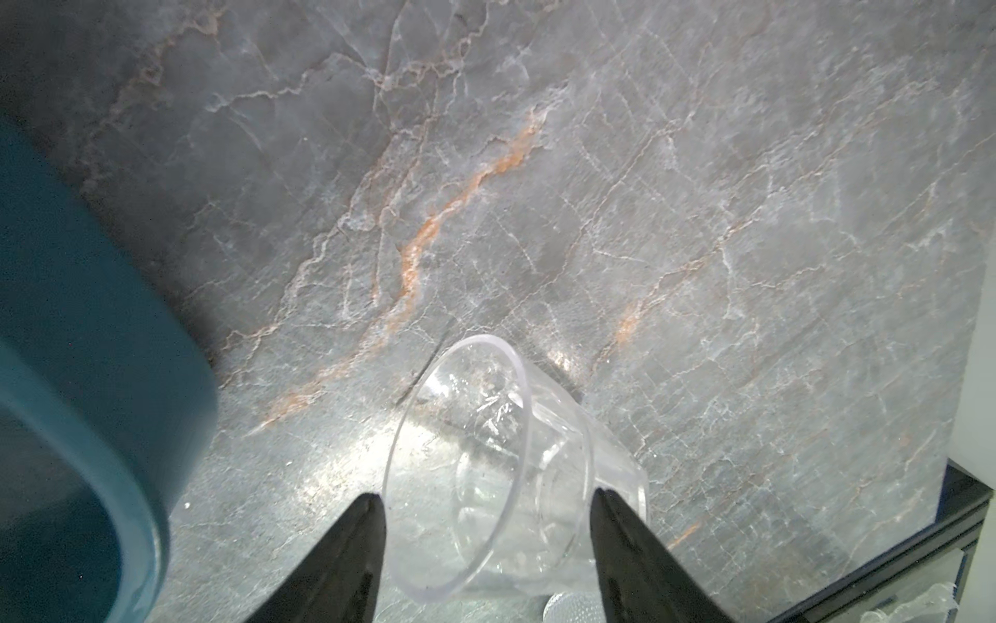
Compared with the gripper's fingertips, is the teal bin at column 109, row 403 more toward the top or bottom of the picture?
top
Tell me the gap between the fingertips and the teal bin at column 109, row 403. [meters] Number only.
0.091
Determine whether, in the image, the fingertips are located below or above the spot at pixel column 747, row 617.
above
